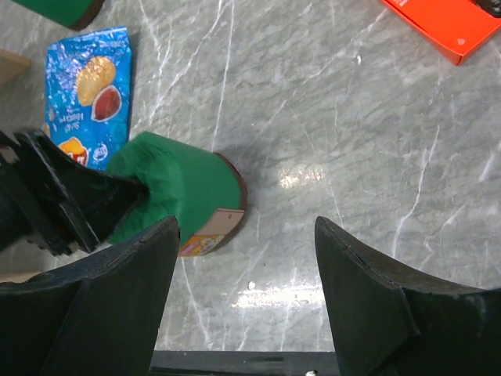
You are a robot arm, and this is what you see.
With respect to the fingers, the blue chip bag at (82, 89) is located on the left.
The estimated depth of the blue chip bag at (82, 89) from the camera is eighteen inches.
